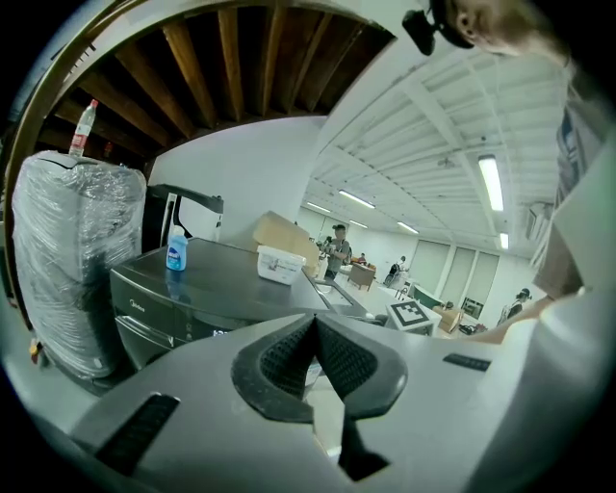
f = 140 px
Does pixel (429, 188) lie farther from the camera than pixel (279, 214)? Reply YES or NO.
YES

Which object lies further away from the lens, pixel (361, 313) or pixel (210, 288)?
Farther: pixel (361, 313)

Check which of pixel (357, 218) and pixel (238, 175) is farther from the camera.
My answer is pixel (357, 218).

